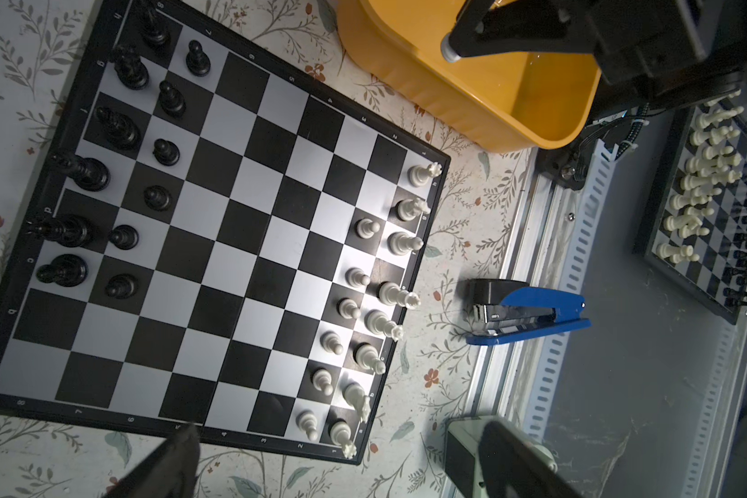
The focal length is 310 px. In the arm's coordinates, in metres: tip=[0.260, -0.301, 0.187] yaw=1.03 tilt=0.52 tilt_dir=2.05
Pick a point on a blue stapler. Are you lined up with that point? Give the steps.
Blue stapler: at (529, 318)
Spot straight below the gripper: (278, 328)
Error right in the picture ~ 0.265 m
Error up in the picture ~ -0.009 m, ignoring height (the point only appears above the landing spot because of the viewpoint)
Picture right, in the arm's axes = (cos(yaw), sin(yaw)) = (cos(1.03), sin(1.03)) = (0.515, 0.857)
Picture up, in the arm's axes = (-sin(yaw), cos(yaw)) = (-0.857, 0.515)
Move = error right * picture right + error up * picture up = 0.265 * (0.515, 0.857) + (-0.009) * (-0.857, 0.515) = (0.144, 0.222) m
Target = tip + move = (0.260, -0.301) + (0.144, 0.222) = (0.404, -0.079) m
Length of the move = sqrt(0.144**2 + 0.222**2) = 0.265 m
Lined up (within 0.02 m)? 0.265 >= 0.02, so no
